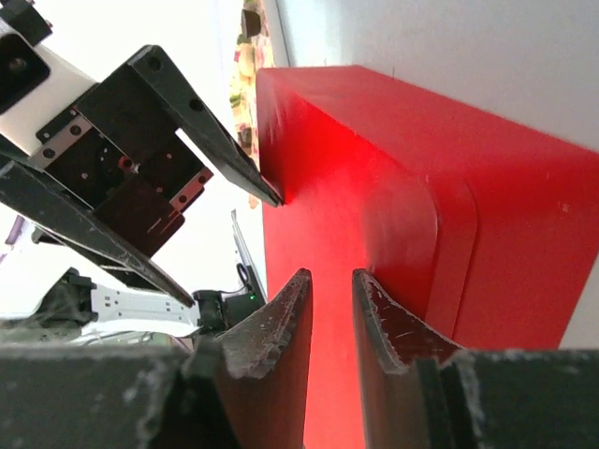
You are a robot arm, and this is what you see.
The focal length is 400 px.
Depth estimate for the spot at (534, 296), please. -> 12.2 cm.
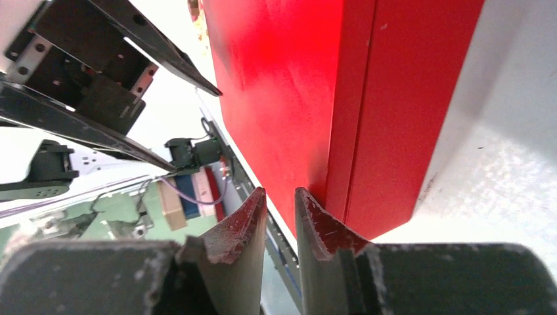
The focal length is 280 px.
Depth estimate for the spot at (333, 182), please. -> 12.4 cm.
